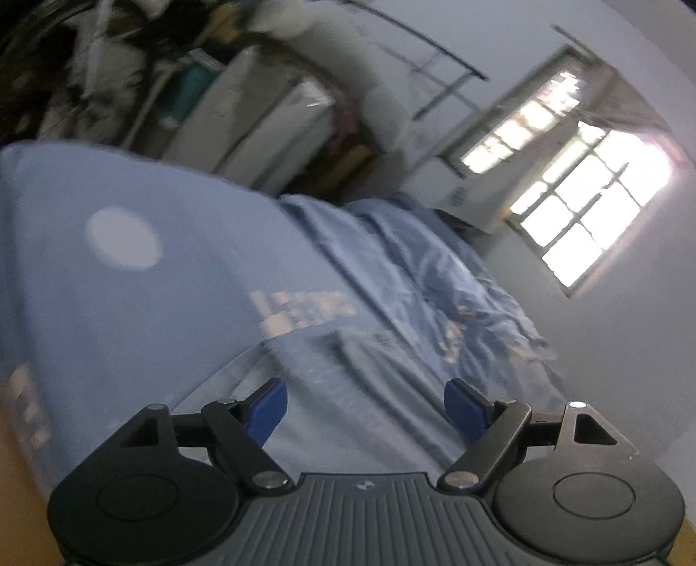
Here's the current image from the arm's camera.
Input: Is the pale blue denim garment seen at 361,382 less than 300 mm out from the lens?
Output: No.
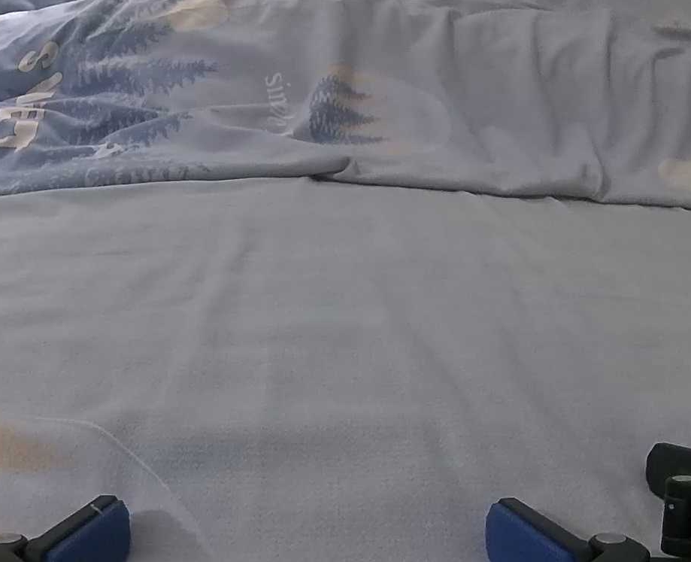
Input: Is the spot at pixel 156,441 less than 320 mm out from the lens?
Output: Yes.
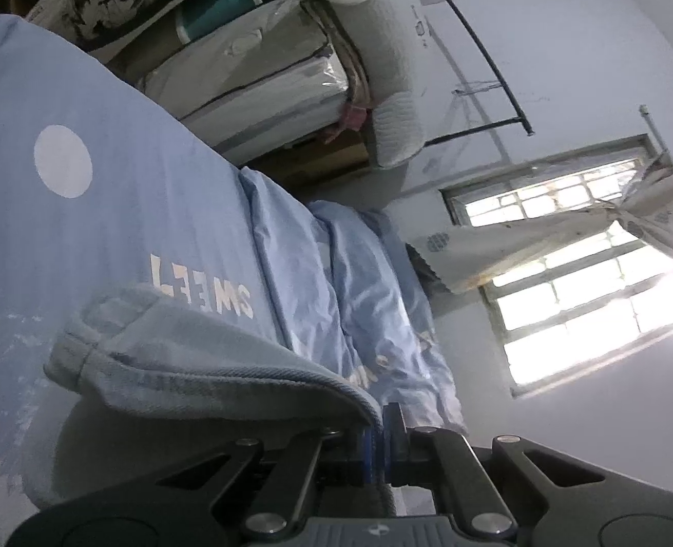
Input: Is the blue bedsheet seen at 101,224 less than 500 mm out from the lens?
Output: Yes.
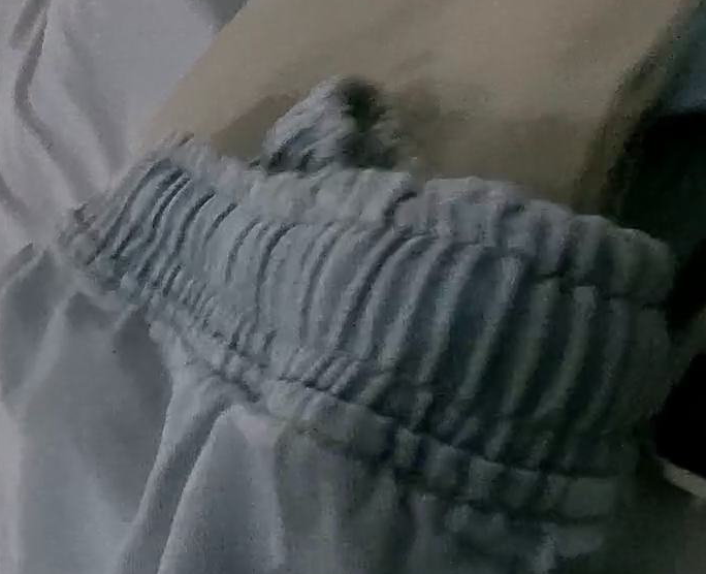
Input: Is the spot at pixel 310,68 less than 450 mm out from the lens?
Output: Yes.
